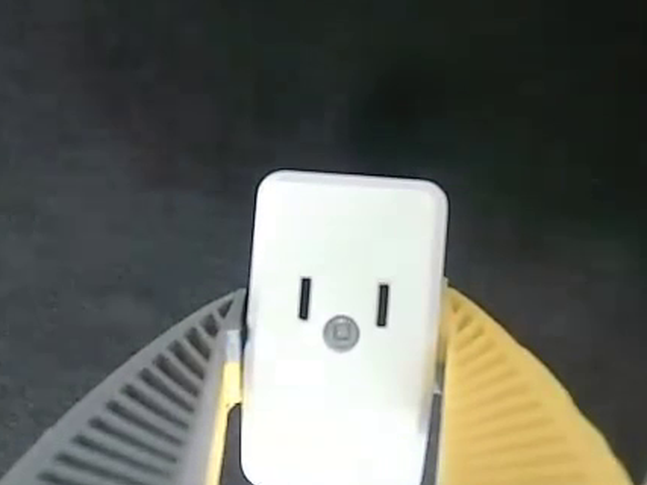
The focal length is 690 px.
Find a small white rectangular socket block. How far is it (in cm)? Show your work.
Position in the image: (349, 246)
Endpoints: (246, 351), (434, 365)
Span in the image = √((434 − 246)² + (365 − 351)²) = 189 px
Physical span ≈ 3.2 cm
Depth = focal length × physical span ÷ span in the image = 690 × 3.2 ÷ 189 = 11.7 cm
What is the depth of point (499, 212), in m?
0.150
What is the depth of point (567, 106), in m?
0.140
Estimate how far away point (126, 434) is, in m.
0.092
